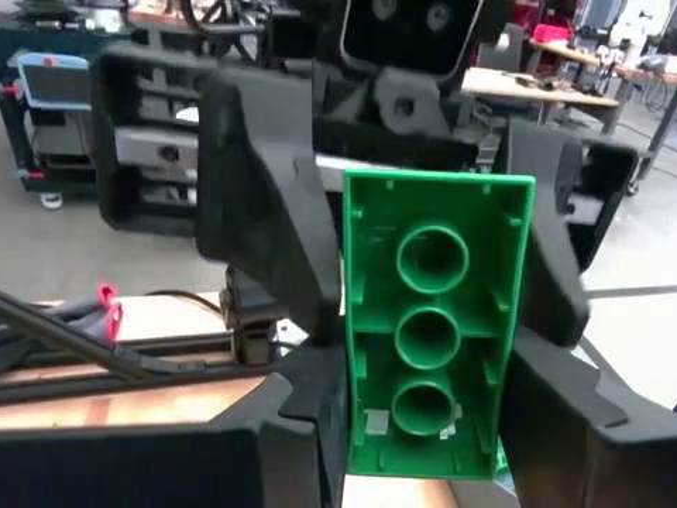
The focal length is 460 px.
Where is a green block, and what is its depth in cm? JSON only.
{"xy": [437, 225], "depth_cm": 7.8}
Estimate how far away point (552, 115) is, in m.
3.663
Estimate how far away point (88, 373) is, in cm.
56.4
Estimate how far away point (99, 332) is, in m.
0.589
